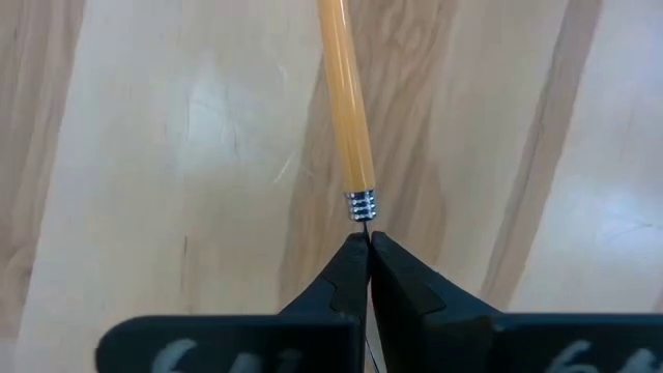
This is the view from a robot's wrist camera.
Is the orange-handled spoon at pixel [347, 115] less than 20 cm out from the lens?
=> Yes
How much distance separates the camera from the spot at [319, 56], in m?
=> 0.133 m
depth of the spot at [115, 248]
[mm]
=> 134 mm
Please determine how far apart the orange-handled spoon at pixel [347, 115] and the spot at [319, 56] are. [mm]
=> 54 mm
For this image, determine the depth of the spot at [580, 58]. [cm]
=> 14.2 cm
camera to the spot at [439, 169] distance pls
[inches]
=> 5.6 in
